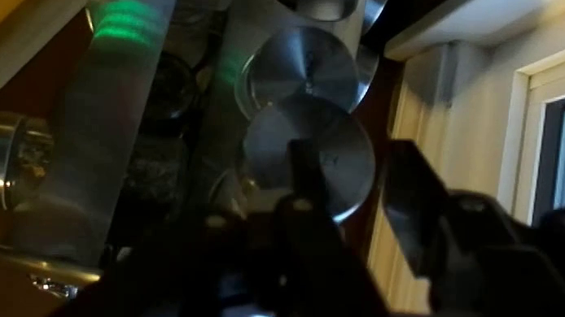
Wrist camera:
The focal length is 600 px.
Judging by eye, the silver stand near x=81, y=151 is twenty-four centimetres from the camera.
Looking at point x=460, y=72 and point x=294, y=227, the camera sits closer to point x=294, y=227.
The scene depth at point x=30, y=54 is forty-seven centimetres.
